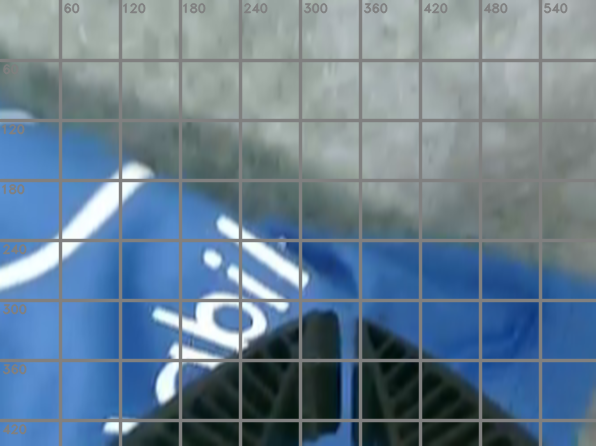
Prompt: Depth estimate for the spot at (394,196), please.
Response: ~173 mm

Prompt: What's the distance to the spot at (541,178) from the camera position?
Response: ~173 mm

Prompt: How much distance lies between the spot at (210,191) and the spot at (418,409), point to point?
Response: ~82 mm

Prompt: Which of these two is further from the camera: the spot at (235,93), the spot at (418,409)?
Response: the spot at (235,93)

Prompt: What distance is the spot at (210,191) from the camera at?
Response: ~173 mm

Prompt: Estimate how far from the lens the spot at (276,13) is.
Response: ~169 mm

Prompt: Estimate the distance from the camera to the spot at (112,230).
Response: ~164 mm

